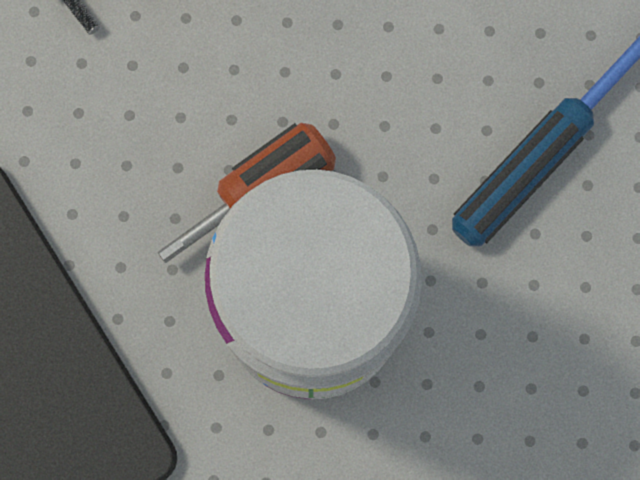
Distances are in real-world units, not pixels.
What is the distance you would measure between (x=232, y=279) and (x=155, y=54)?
0.583 ft

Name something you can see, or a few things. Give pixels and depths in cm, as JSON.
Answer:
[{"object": "jar", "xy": [313, 282], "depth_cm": 51.6}]

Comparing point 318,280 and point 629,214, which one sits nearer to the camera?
point 318,280

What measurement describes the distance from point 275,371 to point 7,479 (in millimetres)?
157

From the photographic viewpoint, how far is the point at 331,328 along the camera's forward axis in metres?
0.51

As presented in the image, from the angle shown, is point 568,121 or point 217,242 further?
point 568,121

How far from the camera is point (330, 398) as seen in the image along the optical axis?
2.129 feet

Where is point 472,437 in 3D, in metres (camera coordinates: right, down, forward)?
(0.059, 0.077, 0.647)

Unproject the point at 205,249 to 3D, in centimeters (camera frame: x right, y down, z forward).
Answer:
(-4.5, 0.4, 65.6)

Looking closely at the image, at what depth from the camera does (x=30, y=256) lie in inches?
25.49

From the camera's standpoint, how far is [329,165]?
0.64 meters

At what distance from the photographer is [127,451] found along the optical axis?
63.8 centimetres

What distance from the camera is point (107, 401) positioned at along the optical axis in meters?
0.64

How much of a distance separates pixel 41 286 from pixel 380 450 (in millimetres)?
146

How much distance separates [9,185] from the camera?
2.138ft

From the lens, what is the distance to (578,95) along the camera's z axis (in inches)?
26.20

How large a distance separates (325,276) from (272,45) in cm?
17.7
